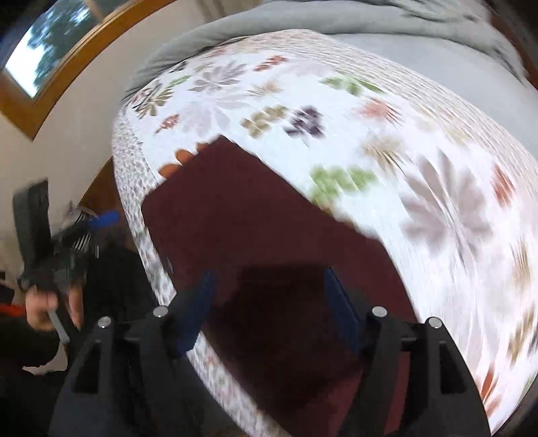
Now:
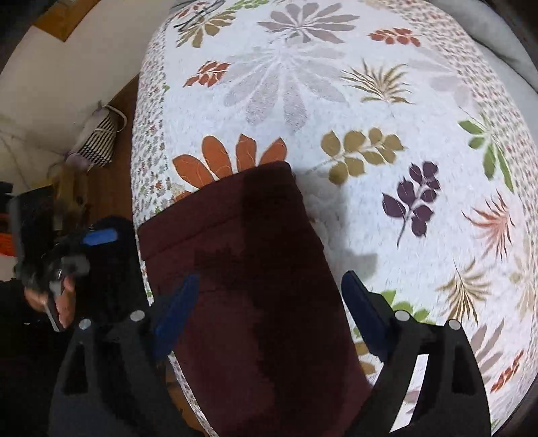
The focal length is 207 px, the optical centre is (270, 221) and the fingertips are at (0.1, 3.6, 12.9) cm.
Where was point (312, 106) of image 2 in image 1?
[231, 114]
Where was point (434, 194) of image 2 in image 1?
[320, 119]
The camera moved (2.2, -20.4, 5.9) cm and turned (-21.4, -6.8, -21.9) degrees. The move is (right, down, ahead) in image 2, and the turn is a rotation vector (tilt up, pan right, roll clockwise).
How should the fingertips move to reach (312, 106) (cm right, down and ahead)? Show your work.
Same point in image 1: (231, 114)
Lens distortion: too large to triangulate
Depth by eye ~ 20.6 cm
Right of the camera ~ 4.8 cm
Down from the camera ~ -13.0 cm
Offset = (right, down, depth) - fingertips = (4.8, -13.0, 20.6) - (0.1, 3.6, 12.9) = (4.7, -16.6, 7.7) cm
Between the fingers? no
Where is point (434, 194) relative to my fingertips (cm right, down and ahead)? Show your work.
Same point in image 1: (320, 119)
Lens distortion: too large to triangulate
Depth by eye ~ 17.1 cm
Right of the camera ~ 17.9 cm
Down from the camera ~ -2.9 cm
Offset = (right, down, depth) - fingertips = (17.9, -2.9, 17.1) - (0.1, 3.6, 12.9) = (17.8, -6.5, 4.2) cm
Between the fingers? no
